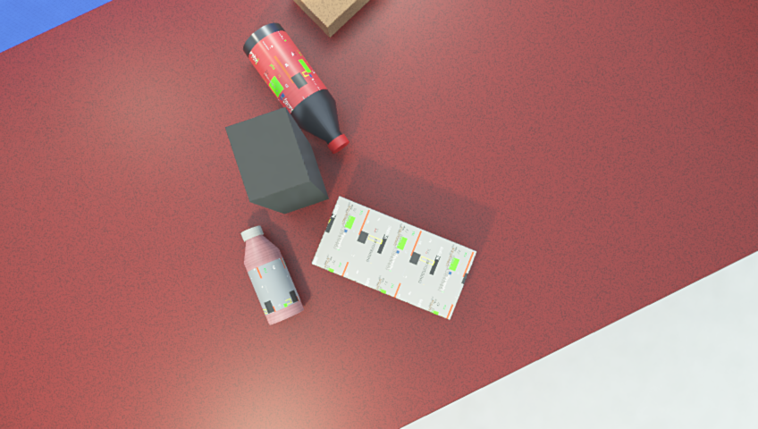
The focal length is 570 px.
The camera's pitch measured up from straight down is 3°.
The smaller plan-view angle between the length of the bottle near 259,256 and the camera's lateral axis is 67°.
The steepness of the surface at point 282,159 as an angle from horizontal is 0°.
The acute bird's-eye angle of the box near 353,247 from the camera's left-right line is 22°.
